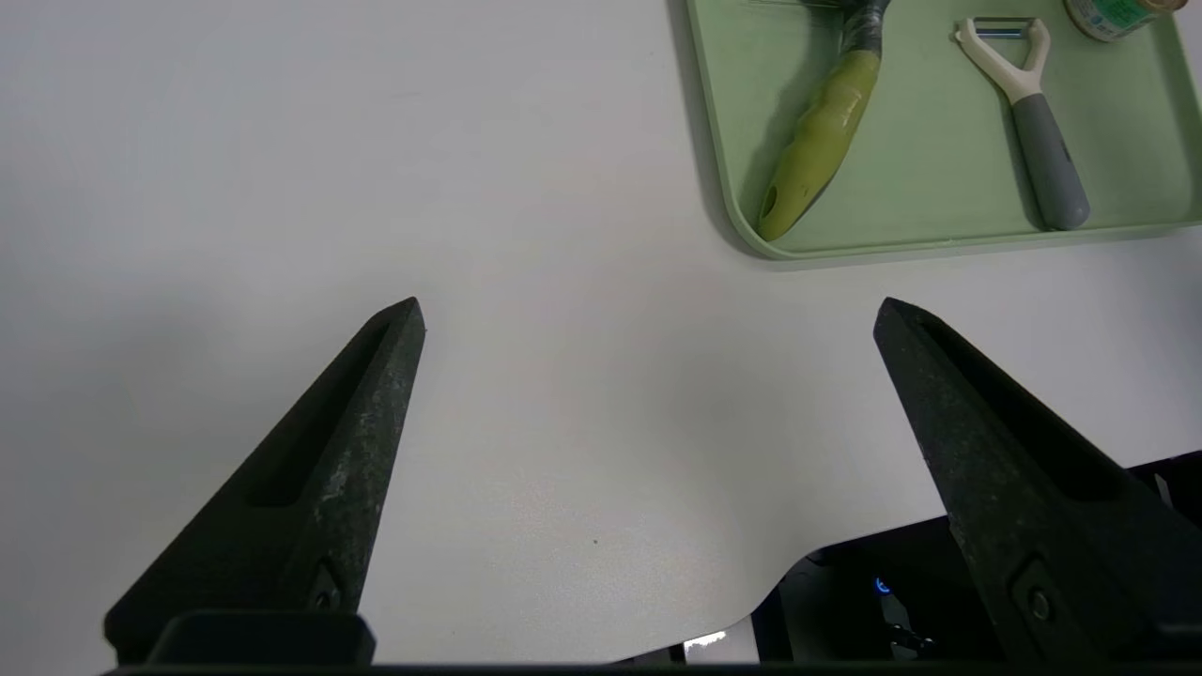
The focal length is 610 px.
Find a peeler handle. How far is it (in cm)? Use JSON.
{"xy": [1057, 186], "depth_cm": 35.6}
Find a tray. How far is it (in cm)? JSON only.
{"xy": [928, 191], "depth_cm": 34.9}
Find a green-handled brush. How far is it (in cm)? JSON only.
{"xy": [828, 123], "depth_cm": 30.1}
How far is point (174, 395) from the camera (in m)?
0.232
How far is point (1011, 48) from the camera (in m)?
0.388
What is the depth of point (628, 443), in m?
0.278
